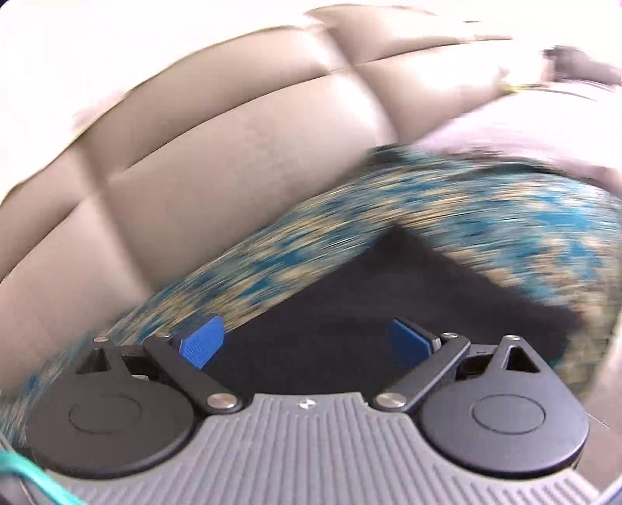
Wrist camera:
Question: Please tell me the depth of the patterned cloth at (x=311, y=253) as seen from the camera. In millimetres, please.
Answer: roughly 346 mm

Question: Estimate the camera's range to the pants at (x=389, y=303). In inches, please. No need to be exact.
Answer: roughly 9 in

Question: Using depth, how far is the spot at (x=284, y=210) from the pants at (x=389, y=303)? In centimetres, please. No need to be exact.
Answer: roughly 37 cm

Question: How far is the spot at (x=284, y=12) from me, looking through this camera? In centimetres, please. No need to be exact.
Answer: roughly 57 cm

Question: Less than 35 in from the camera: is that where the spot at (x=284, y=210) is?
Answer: yes

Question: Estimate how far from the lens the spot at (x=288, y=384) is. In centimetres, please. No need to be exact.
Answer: roughly 20 cm

